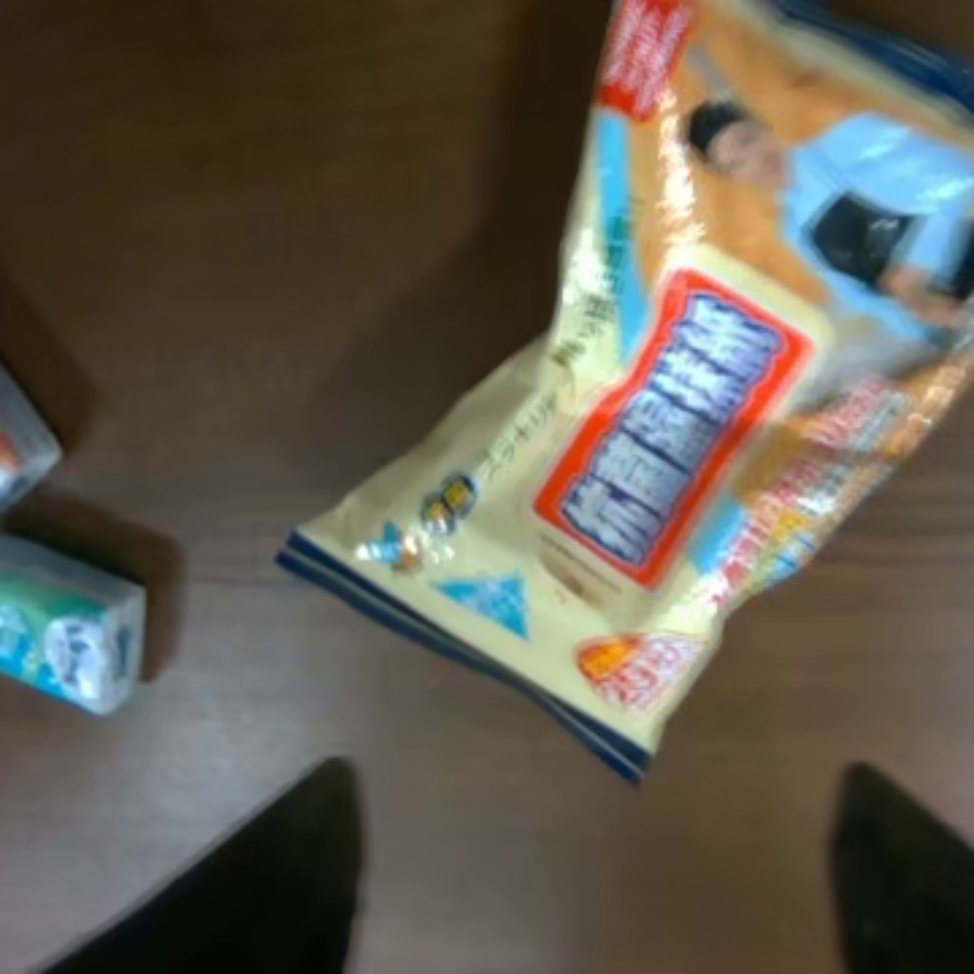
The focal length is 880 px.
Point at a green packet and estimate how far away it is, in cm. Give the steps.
Pixel: (44, 618)
Opposite edges: (16, 678), (65, 557)
Apparent size = √((65 - 16)² + (678 - 557)²) = 131 px
Real size ≈ 5.3 cm
Distance from the camera = focal length × real size / apparent size = 880 × 5.3 / 131 = 35.6 cm
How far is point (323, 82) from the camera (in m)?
0.28
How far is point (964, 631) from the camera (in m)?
0.28
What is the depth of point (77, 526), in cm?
35.6
